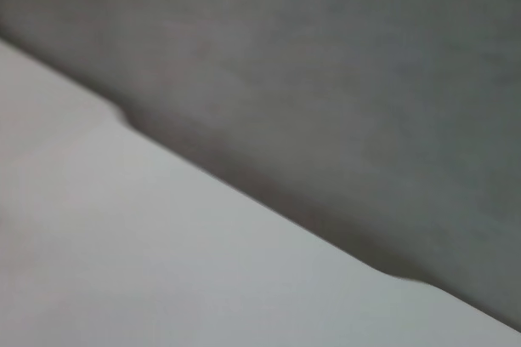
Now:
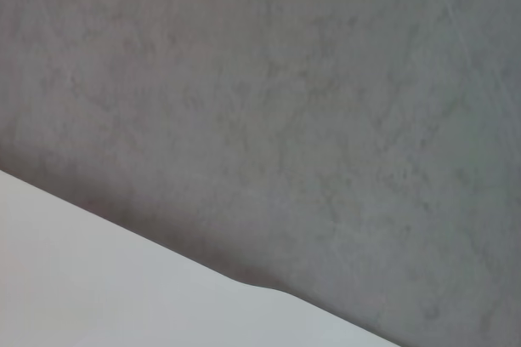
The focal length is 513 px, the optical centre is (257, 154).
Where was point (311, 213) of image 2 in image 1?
[447, 204]
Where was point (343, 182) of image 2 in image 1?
[490, 175]
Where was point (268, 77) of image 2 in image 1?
[410, 53]
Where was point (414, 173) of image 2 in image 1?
out of view
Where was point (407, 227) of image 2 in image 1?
out of view
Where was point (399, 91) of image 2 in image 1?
out of view
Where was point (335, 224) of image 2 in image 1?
[475, 217]
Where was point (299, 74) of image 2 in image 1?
[448, 51]
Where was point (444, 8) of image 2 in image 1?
out of view
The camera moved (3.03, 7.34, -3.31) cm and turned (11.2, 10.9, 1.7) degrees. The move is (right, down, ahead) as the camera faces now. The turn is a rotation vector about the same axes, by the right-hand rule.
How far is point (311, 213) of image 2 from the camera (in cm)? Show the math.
Match in image 1: (447, 204)
Lens distortion: small
Without the rotation = (447, 204) rotated by (-11.2, -10.9, -1.7) degrees = (350, 299)
Disparity in y = 299 - 213 = 86 px
Pixels from centre = 299 - 154 = 145 px
Depth = (focal length · move down - pixels from centre · move ahead) / disparity = (513 · 7.34 - 145 · (-3.31)) / 86 = (3765.42 - (-479.95)) / 86 = 4245.37 / 86 = 49.4 cm
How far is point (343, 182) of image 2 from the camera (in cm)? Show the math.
Match in image 1: (490, 175)
Lens distortion: small
Without the rotation = (490, 175) rotated by (-11.2, -10.9, -1.7) degrees = (386, 268)
Disparity in y = 268 - 182 = 86 px
Pixels from centre = 268 - 154 = 114 px
Depth = (focal length · move down - pixels from centre · move ahead) / disparity = (513 · 7.34 - 114 · (-3.31)) / 86 = (3765.42 - (-377.34)) / 86 = 4142.76 / 86 = 48.2 cm
